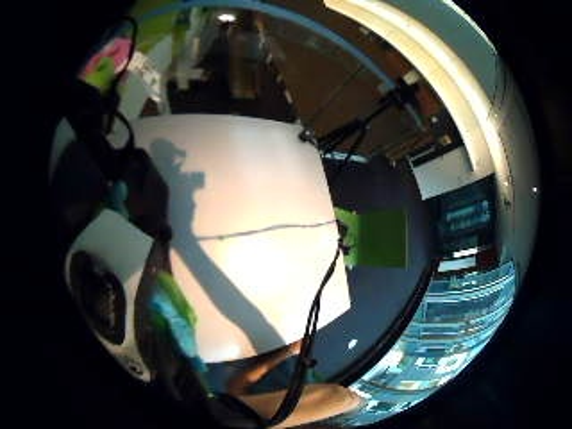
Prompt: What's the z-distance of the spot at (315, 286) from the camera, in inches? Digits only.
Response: 15.9

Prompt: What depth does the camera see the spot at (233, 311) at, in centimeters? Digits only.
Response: 27.3

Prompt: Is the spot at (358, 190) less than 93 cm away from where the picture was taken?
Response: no

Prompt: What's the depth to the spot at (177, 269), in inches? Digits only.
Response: 9.4

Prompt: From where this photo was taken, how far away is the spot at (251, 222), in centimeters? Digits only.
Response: 35.0

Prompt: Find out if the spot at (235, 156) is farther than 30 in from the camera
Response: no

